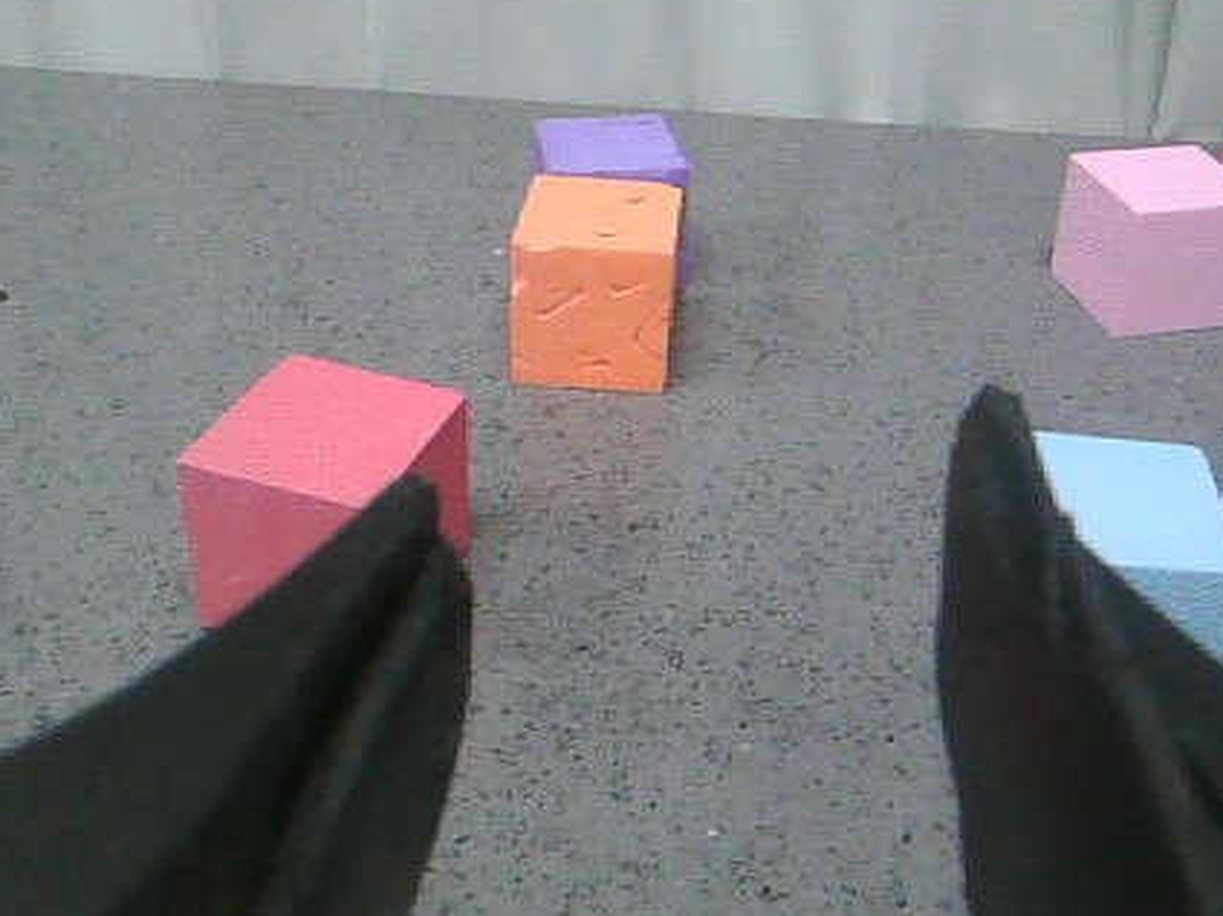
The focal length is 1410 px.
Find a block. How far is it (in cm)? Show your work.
Location: (322, 434)
Edge pixels: (186, 510), (467, 428)
Size in the image = sqrt((467 - 186)^2 + (510 - 428)^2) = 293 px
Physical size: about 8.1 cm
Distance from the camera = focal length * physical size / size in the image = 1410 * 8.1 / 293 = 39.0 cm
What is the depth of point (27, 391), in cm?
52.8
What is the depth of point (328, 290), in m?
0.605
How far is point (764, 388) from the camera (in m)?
0.555
